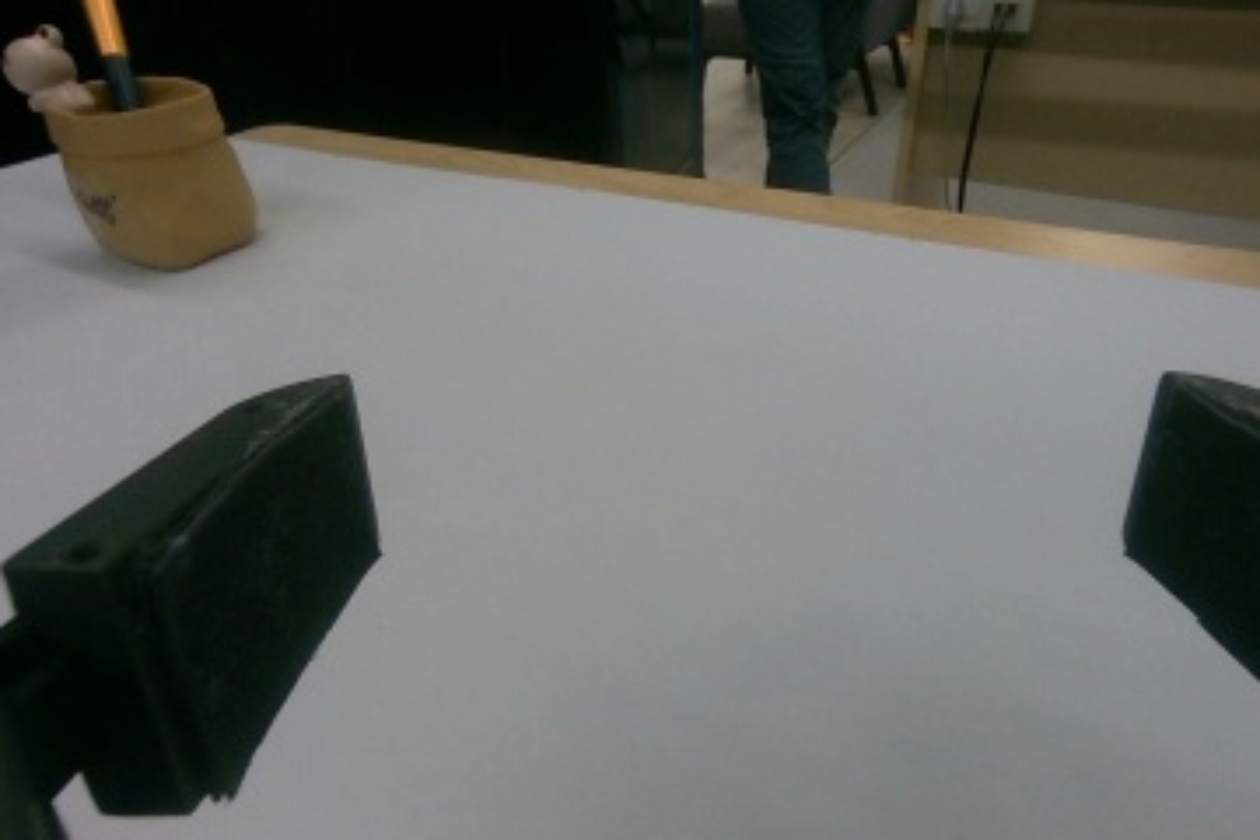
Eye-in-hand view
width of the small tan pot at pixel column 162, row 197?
The real width of the small tan pot at pixel column 162, row 197 is roughly 0.077m.
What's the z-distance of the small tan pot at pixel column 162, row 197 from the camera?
The distance between the lens and the small tan pot at pixel column 162, row 197 is 0.366m.
